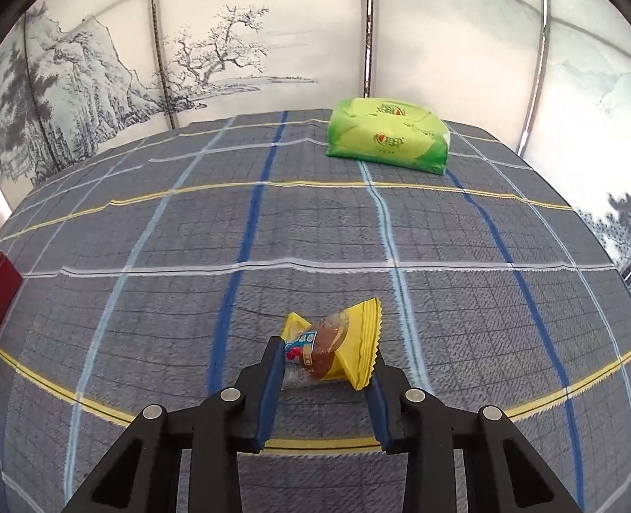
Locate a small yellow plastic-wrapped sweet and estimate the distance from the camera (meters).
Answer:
(335,348), 0.101 meters

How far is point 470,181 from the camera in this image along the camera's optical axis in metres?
0.262

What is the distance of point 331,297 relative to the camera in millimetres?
155

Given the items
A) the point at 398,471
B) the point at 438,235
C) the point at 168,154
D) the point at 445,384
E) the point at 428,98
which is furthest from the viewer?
the point at 428,98

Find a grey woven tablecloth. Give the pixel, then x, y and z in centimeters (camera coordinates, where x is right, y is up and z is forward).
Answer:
[148, 251], at (-13.8, 0.6, 18.9)

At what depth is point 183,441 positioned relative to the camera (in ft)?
0.189

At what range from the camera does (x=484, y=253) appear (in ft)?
0.588

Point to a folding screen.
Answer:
(256,41)

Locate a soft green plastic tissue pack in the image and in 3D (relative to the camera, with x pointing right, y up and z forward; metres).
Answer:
[389,137], at (0.077, 0.126, 0.252)

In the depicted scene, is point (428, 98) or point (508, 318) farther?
point (428, 98)

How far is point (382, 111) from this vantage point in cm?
26.2

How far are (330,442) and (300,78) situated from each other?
2.103 feet

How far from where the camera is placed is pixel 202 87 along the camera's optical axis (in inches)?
19.98

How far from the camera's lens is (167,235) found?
0.202 m

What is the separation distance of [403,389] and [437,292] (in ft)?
0.306

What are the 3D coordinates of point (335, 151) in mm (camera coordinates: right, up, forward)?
(22, 118, 281)

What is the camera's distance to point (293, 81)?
1.675 ft

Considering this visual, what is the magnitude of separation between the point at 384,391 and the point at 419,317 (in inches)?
3.02

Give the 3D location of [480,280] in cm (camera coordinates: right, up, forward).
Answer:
(11.7, -1.5, 16.0)

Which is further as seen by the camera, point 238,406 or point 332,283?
point 332,283

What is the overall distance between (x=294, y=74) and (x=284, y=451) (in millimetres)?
647
